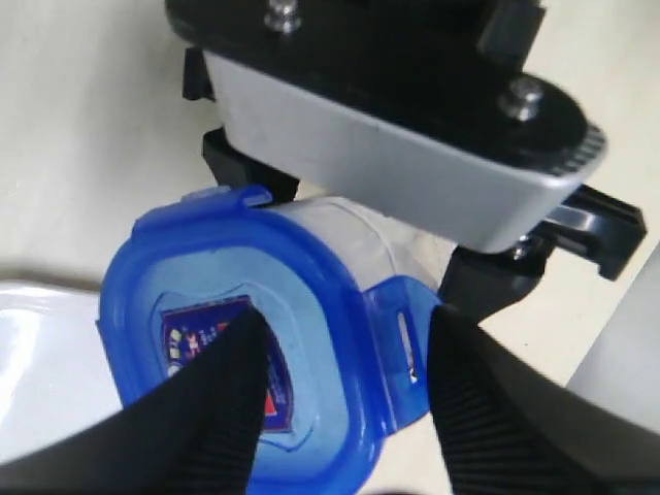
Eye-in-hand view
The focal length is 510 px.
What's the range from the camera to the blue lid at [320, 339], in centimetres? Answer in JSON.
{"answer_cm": 11.4}

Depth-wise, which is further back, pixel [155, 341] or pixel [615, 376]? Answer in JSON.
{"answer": "pixel [615, 376]"}

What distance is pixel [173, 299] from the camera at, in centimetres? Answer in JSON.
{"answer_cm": 13.0}

